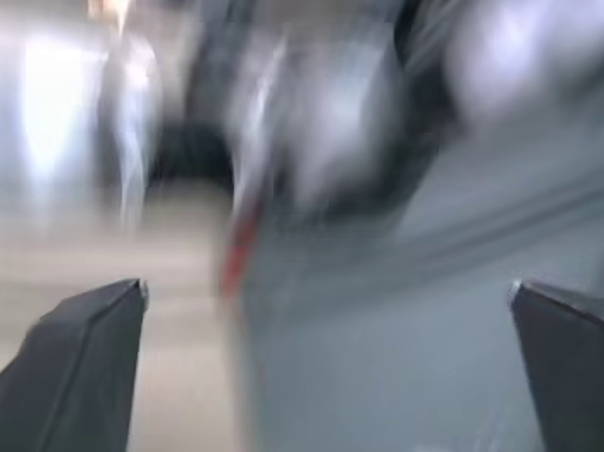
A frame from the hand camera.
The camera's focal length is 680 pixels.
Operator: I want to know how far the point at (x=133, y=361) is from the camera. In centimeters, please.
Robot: Approx. 9.3 cm.
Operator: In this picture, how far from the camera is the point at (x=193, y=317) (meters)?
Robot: Approx. 0.414 m.
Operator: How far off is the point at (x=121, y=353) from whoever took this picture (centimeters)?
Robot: Approx. 8.5 cm.
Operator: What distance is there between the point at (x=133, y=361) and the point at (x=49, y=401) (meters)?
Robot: Approx. 0.027 m.
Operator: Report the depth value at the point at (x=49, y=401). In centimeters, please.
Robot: Approx. 6.6 cm.
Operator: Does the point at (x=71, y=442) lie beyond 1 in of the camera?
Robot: Yes.
